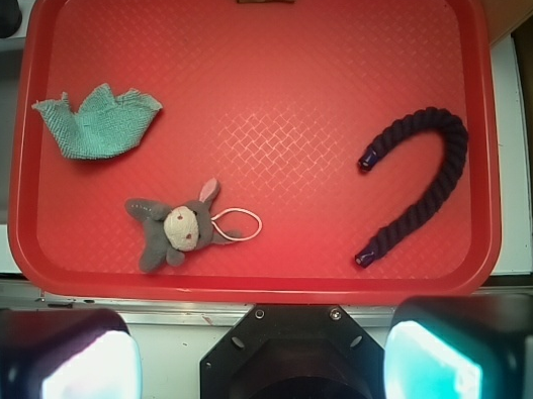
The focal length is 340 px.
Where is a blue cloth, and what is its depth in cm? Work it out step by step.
Location: (97, 122)
Edge pixels: (51, 132), (160, 110)
Size in the image = sqrt((160 - 51)**2 + (132 - 110)**2) = 111 px
Real size ~ 9.0 cm
Distance = focal length * real size / size in the image = 340 * 9.0 / 111 = 27.6 cm
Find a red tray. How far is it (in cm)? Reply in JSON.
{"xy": [275, 94], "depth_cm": 29.7}
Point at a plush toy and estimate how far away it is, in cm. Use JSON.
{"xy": [177, 228], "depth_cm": 24.9}
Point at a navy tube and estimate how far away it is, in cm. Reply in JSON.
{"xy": [454, 156], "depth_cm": 28.2}
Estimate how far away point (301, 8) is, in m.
0.302
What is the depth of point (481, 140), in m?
0.280
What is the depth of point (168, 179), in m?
0.293
